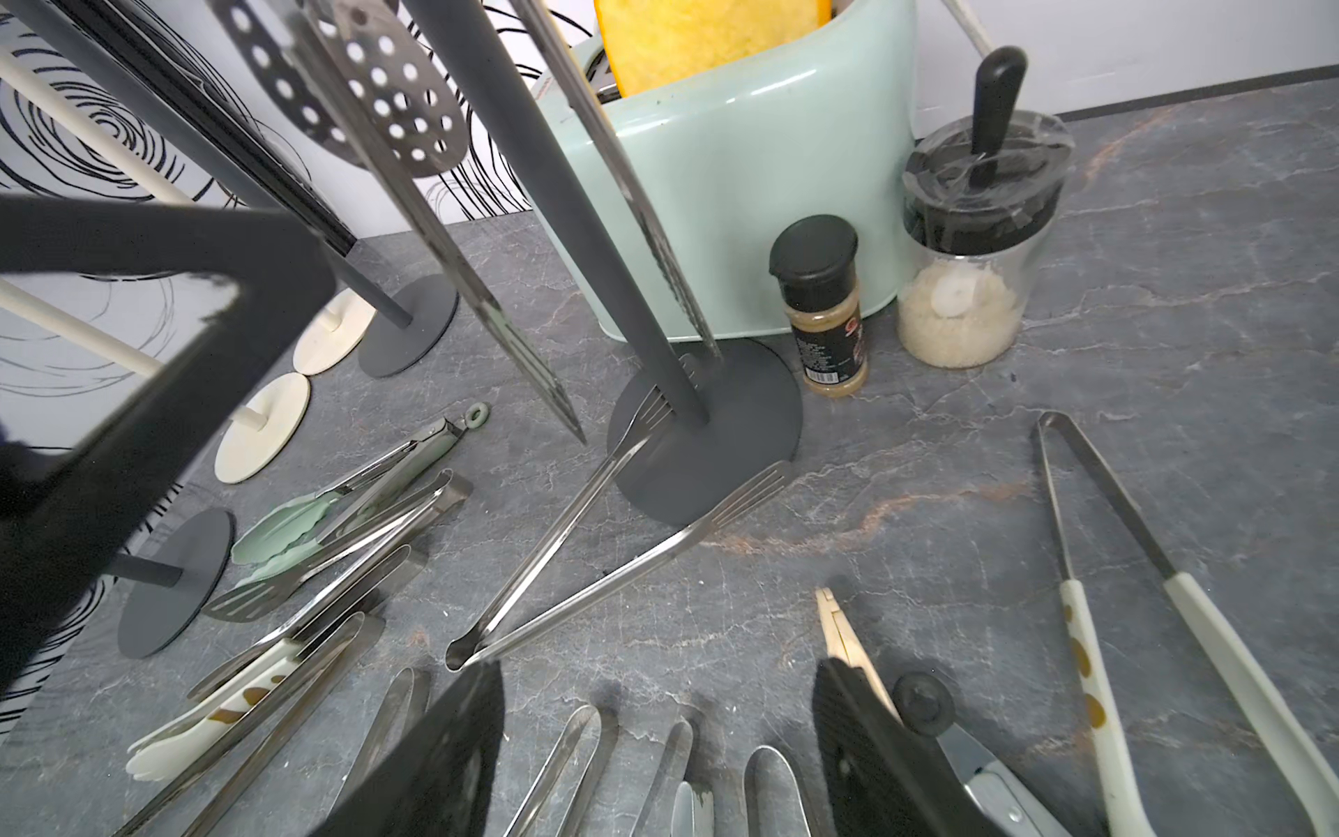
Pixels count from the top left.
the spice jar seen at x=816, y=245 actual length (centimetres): 10.6
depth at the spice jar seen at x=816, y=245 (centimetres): 22.4
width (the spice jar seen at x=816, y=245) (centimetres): 3.6
